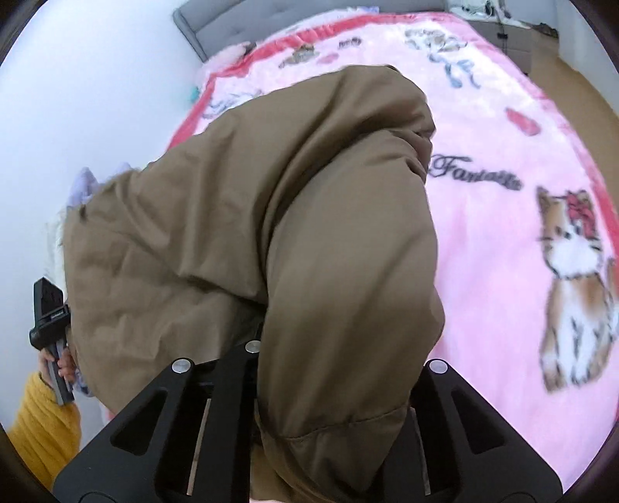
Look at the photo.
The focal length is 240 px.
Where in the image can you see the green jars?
not visible
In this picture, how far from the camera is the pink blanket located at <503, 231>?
21.6 centimetres
